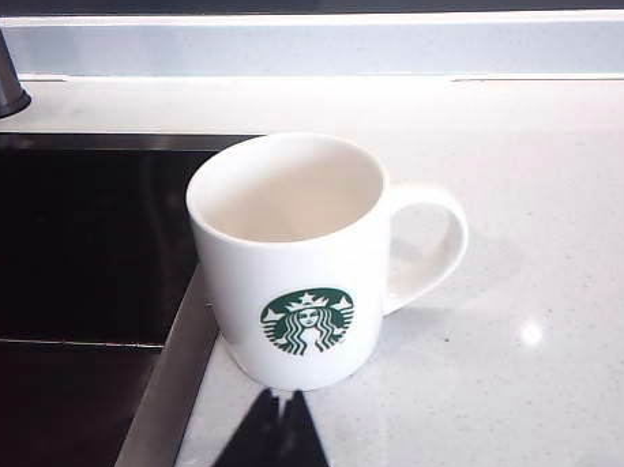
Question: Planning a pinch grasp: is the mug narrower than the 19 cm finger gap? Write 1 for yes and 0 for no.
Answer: 1

